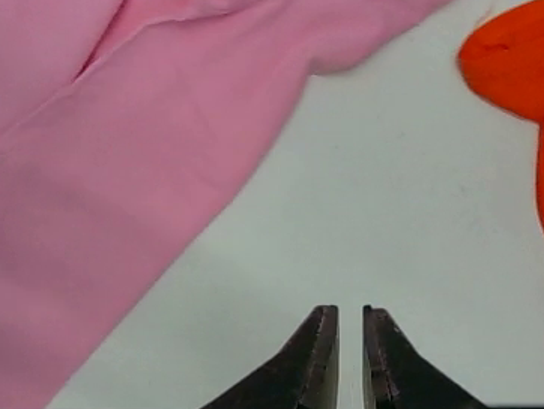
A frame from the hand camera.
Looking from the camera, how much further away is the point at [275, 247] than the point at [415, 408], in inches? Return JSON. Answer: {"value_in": 13.5}
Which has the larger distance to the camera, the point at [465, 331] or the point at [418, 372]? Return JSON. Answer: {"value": "point at [465, 331]"}
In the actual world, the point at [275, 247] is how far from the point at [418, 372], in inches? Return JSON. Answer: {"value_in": 12.9}
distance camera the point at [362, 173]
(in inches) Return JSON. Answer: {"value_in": 17.2}
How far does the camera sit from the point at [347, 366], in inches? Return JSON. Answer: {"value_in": 17.1}
